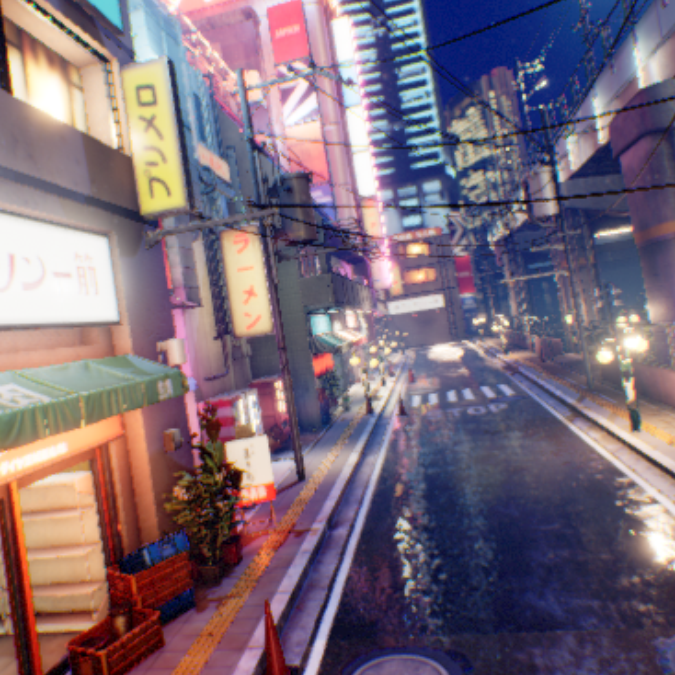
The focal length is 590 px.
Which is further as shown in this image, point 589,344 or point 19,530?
point 589,344

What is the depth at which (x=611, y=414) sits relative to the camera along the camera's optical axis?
16574mm

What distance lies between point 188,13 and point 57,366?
148 ft

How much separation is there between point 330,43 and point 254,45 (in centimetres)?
564

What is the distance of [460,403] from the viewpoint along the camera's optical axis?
2332 centimetres

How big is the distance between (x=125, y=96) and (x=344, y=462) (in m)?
10.0

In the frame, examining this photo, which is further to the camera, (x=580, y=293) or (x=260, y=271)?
(x=580, y=293)

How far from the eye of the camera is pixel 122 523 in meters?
8.27

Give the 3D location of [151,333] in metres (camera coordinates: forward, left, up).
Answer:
(9.19, 2.98, 0.08)

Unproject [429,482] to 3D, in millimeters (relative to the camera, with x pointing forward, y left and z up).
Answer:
(13252, -1960, -3142)

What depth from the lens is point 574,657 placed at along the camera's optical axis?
636 cm

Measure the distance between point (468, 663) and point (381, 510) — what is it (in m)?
5.37

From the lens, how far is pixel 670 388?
16088mm

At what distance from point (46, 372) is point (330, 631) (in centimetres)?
464

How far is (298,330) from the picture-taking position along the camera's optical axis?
21380mm

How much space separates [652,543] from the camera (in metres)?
8.80

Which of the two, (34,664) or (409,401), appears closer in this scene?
(34,664)

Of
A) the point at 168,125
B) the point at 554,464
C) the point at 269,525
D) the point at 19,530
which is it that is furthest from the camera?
the point at 554,464

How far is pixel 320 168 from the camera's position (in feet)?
136

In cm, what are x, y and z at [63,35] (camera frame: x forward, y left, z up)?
(828, 409, 450)

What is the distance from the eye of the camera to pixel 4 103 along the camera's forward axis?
6355mm

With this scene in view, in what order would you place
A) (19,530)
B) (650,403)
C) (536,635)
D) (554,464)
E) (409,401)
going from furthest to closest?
(409,401), (650,403), (554,464), (536,635), (19,530)

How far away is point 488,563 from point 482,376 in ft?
75.0
